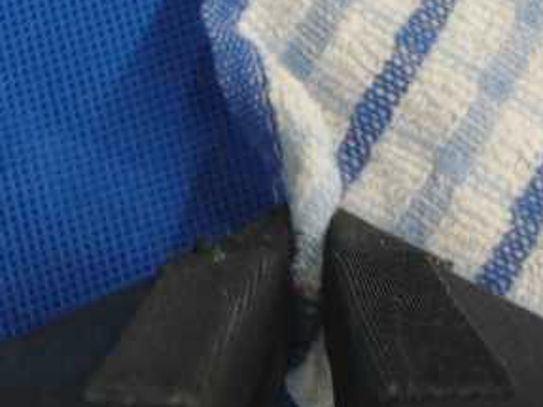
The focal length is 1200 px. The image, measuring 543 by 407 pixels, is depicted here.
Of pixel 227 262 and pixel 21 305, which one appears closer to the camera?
pixel 227 262

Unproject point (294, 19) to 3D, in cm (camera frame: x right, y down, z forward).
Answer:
(0.3, -2.6, 16.9)

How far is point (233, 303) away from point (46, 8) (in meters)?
0.070

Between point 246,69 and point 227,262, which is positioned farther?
point 246,69

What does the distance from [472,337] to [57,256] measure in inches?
2.89

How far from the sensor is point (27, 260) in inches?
6.42

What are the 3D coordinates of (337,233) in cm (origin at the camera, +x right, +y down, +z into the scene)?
(0.8, 0.4, 14.5)

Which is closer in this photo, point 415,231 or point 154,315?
point 154,315

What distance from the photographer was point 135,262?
164 mm

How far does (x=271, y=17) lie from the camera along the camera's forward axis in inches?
6.63

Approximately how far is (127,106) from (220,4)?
0.019 metres

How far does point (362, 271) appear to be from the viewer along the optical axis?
12.9cm

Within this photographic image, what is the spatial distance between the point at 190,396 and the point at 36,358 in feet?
0.054

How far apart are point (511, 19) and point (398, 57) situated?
0.058 ft

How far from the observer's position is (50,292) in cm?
16.2

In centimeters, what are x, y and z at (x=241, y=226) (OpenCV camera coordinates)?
(-0.4, 0.3, 16.5)

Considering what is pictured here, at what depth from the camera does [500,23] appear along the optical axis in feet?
0.566

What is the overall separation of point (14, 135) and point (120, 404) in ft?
0.270

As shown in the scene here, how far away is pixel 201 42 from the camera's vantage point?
17.0 centimetres

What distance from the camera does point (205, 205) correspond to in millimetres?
165

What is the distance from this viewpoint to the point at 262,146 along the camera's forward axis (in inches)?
6.27
